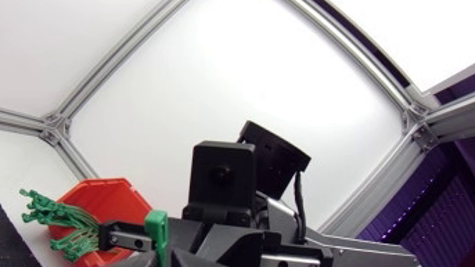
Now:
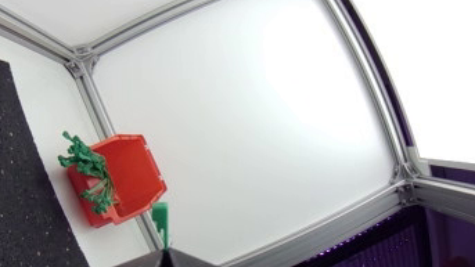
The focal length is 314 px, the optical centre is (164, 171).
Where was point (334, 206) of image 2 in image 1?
[354, 183]
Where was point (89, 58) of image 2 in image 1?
[61, 123]
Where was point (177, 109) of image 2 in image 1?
[158, 143]
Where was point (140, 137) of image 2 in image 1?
[122, 180]
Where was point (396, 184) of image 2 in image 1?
[410, 132]
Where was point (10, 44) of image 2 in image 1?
out of view
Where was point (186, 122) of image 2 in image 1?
[170, 153]
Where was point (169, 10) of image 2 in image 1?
[119, 51]
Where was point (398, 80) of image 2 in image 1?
[364, 24]
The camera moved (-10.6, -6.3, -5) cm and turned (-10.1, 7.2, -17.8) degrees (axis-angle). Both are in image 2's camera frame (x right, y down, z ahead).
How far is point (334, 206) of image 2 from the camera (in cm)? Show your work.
Match in image 1: (354, 183)
Lens distortion: too large to triangulate
Depth ≈ 78.6 cm
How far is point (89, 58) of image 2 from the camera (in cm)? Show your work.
Match in image 1: (61, 123)
Lens distortion: too large to triangulate
Depth ≈ 82.0 cm
